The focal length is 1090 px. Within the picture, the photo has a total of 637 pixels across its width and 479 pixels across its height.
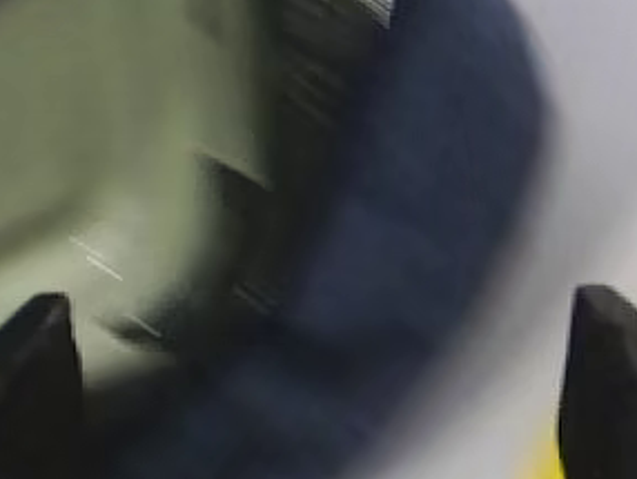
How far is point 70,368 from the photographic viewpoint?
0.12 meters

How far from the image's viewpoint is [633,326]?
0.359 feet

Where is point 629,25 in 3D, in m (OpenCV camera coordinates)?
(0.085, -0.058, 0.295)

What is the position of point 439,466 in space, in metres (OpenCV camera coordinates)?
(0.032, 0.060, 0.299)

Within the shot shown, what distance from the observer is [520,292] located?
0.971ft

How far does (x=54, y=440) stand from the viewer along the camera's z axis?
0.366ft

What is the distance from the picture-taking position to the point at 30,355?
104 millimetres

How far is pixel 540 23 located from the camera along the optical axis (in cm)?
32.0

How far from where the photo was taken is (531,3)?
32.5cm

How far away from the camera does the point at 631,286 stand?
0.889ft

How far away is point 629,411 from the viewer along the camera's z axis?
99mm

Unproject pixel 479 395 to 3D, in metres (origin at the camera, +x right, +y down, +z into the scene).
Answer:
(0.043, 0.041, 0.296)
